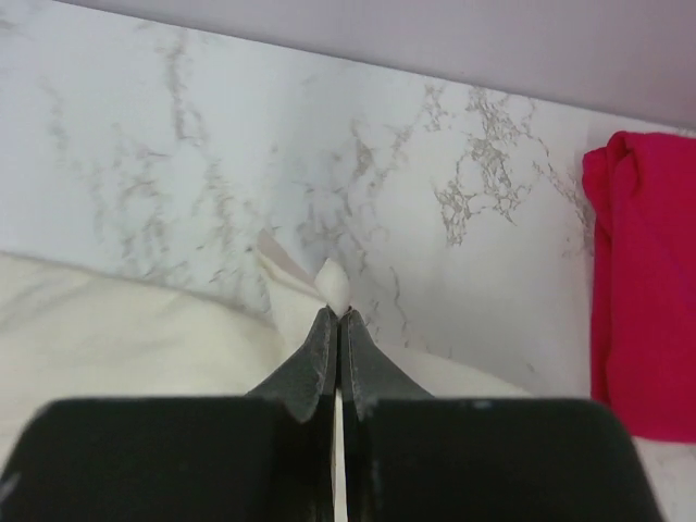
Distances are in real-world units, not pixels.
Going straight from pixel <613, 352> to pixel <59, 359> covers thirty-nine centimetres.
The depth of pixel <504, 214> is thirty-three centimetres.
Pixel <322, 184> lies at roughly thirty-three centimetres from the camera.
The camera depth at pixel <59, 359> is thirty centimetres.
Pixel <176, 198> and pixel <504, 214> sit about twenty-five centimetres from each other.
